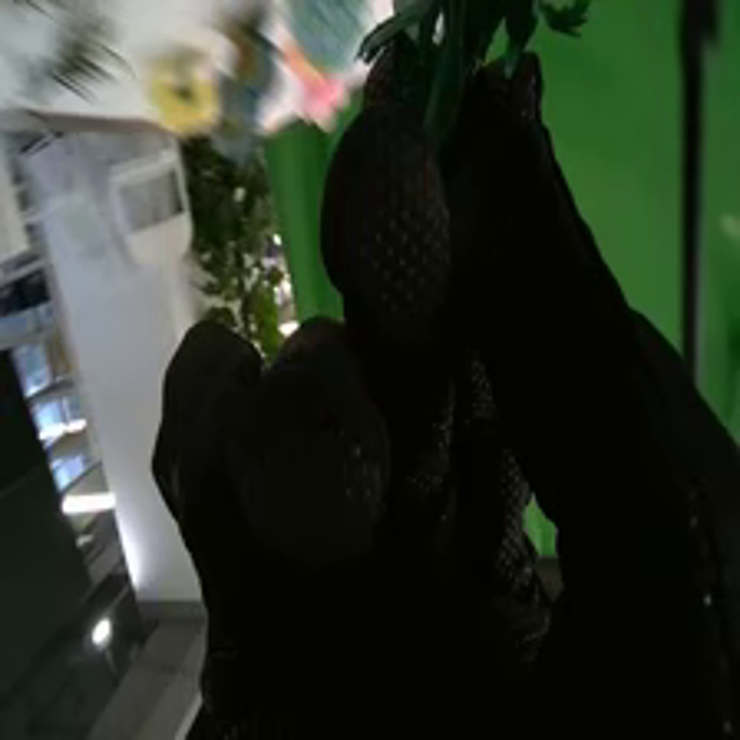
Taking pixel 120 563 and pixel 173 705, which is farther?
pixel 120 563

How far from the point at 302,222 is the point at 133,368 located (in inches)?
80.75

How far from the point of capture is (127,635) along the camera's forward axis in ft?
10.703

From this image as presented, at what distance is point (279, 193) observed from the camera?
55.75 inches

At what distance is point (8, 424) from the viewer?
0.774 m

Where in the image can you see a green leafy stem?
(444, 74)

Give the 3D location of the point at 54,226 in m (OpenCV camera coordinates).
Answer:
(-2.300, -0.572, 2.664)

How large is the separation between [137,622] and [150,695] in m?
0.668

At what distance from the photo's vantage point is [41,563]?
0.811m

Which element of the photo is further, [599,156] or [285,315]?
[285,315]

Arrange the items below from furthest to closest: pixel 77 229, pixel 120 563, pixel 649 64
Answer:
1. pixel 120 563
2. pixel 77 229
3. pixel 649 64

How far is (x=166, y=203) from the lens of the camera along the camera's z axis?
8.131 ft

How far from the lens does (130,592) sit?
137.75 inches

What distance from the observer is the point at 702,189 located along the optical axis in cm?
41.6

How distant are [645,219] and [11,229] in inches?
100.95

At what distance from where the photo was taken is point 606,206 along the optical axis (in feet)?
3.632

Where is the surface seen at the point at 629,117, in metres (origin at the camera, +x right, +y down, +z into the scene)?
(0.727, -0.400, 1.052)

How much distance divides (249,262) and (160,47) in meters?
2.579
